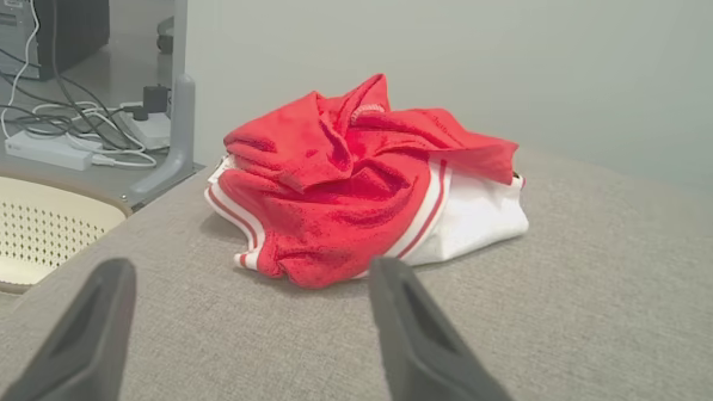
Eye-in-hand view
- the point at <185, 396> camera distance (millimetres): 244
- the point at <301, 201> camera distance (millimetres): 314
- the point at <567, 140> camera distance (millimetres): 824
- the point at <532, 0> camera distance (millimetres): 778
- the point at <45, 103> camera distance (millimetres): 1437
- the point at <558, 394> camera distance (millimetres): 268
